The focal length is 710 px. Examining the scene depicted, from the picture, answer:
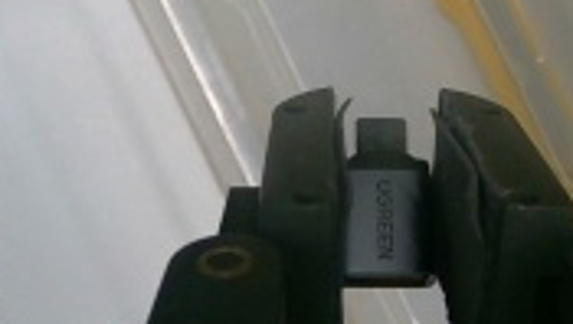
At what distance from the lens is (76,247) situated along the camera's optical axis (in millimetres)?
428

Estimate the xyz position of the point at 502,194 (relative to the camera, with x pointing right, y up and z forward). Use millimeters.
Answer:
(24, -4, 78)

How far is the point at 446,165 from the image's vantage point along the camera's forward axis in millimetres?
97

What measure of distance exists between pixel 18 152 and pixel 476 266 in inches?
15.42

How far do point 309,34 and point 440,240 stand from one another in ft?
1.059

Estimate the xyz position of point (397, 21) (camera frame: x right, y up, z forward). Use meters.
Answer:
(0.064, 0.081, 0.402)

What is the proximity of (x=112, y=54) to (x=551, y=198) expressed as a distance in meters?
0.375

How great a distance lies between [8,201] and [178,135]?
10.8cm

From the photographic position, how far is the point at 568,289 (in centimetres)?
6.9

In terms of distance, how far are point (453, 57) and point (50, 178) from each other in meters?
0.244

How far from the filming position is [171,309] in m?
0.066

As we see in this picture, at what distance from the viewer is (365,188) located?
109mm

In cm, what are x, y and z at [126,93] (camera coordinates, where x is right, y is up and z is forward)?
(-9.3, 4.1, 42.2)

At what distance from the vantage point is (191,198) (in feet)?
1.381

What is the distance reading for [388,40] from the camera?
403 millimetres

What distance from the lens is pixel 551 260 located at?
0.249 ft

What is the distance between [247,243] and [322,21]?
0.345 m

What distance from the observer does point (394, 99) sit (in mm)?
402
